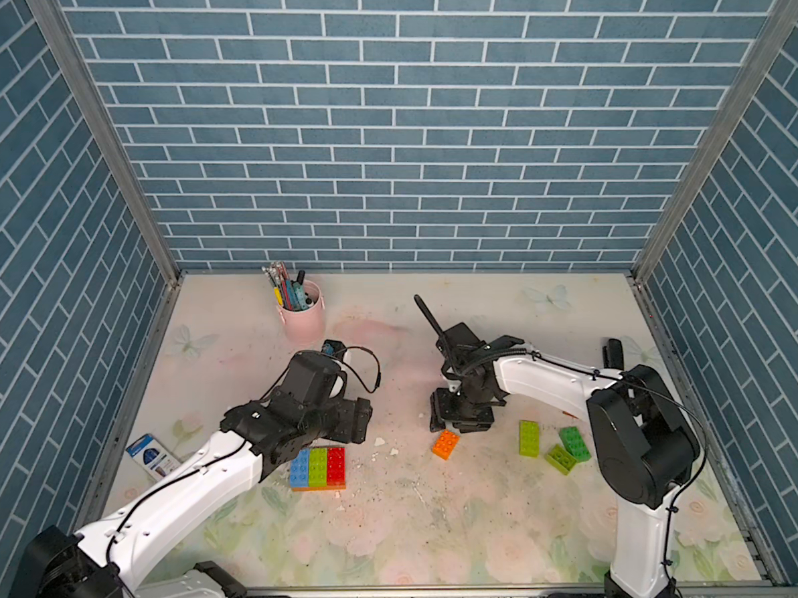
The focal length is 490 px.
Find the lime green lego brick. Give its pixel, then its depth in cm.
(318, 459), 88.5 cm
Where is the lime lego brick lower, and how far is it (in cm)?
(529, 431), 95.1 cm
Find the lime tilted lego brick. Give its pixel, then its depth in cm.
(558, 457), 91.0 cm
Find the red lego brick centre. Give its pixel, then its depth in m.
(338, 469), 0.875 m
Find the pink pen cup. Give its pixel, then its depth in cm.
(304, 326), 106.4 cm
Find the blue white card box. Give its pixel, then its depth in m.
(156, 461), 0.906 m
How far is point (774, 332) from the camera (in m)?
0.851
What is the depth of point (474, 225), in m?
1.161
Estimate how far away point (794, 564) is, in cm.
81.5
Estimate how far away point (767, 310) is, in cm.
85.9
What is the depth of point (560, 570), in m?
0.808
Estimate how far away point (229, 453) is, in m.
0.533
